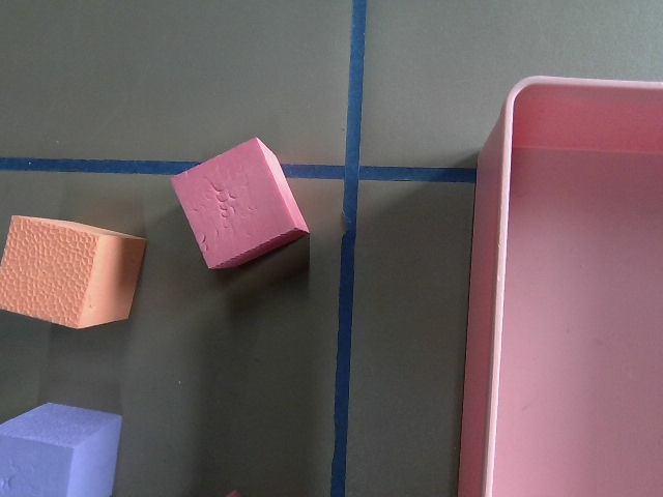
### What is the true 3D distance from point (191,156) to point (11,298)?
About 148 millimeters

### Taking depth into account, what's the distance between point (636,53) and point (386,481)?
About 343 millimeters

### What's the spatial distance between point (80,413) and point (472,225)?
About 312 millimeters

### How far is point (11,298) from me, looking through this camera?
About 297 millimeters

